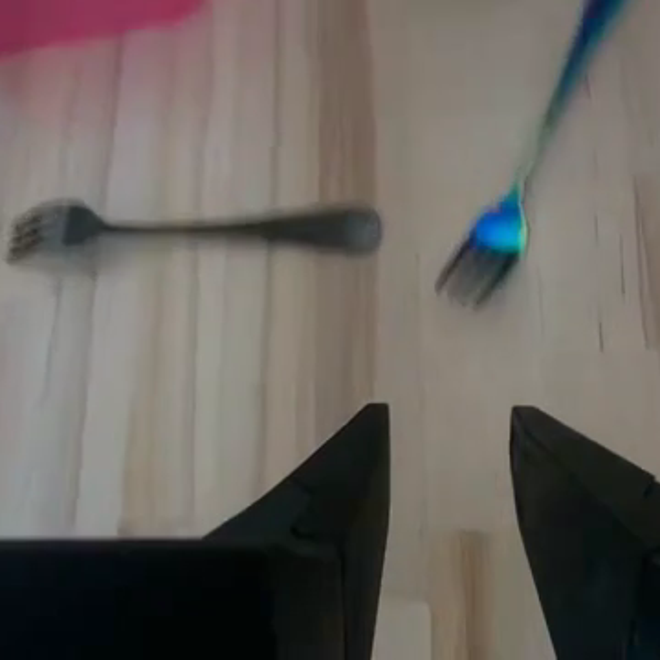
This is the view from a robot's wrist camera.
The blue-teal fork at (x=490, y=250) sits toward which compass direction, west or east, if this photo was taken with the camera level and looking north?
East.

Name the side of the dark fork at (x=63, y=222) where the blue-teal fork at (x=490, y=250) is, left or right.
Right.

